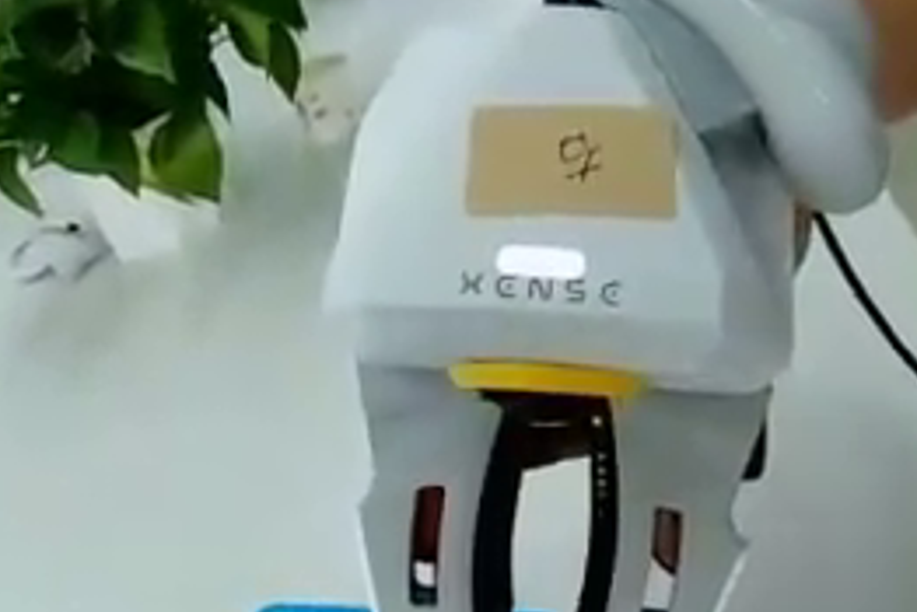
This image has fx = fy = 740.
1. The leafy green potted plant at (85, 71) sits toward which compass direction, west or east, if this photo was taken with the camera level and looking north? Format: JSON
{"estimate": "west"}
2. Splitting the photo down the middle, which half would be wrong to throw away if the leafy green potted plant is needed, left or right? Format: JSON
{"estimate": "left"}
